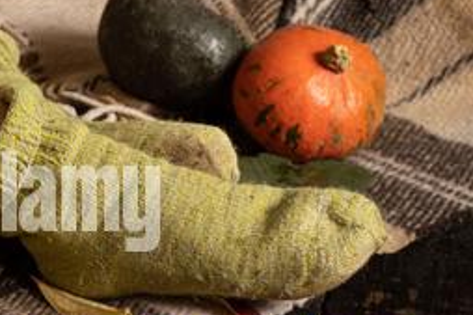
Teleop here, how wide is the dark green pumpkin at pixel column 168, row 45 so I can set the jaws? about 0.10m
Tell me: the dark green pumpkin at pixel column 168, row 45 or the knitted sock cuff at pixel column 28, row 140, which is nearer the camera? the knitted sock cuff
